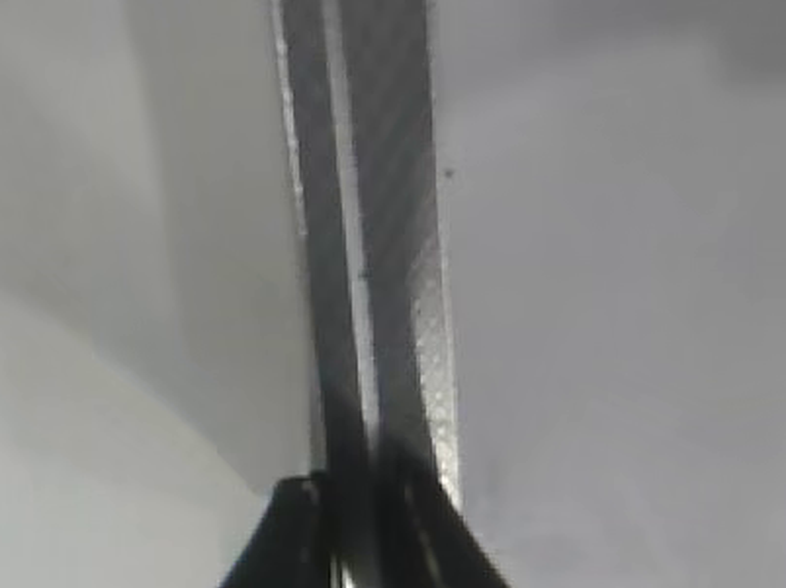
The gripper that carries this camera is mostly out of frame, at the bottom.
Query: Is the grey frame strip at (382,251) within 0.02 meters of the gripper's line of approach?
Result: no
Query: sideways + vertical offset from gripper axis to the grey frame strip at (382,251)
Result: 0.002 meters right / 0.037 meters up
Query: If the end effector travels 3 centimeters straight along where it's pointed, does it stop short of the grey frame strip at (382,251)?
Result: no
